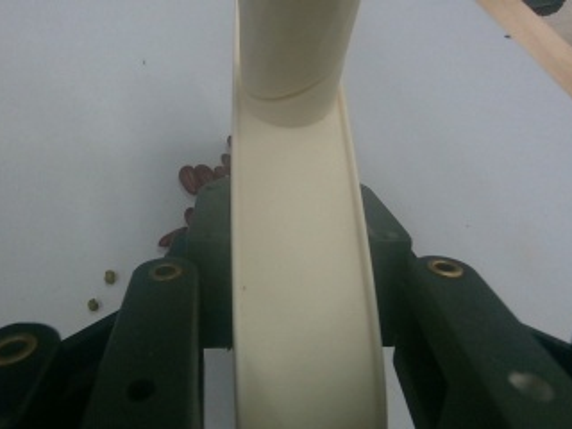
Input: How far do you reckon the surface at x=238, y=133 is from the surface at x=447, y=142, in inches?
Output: Approximately 7.7 in.
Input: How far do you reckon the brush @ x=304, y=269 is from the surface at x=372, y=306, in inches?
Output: Approximately 0.6 in.
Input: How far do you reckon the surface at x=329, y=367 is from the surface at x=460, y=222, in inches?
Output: Approximately 6.8 in.
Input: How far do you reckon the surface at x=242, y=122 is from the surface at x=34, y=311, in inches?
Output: Approximately 4.7 in.
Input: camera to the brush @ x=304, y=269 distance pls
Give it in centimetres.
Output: Approximately 7.6 cm.
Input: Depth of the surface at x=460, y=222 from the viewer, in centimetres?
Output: Approximately 21.8 cm.
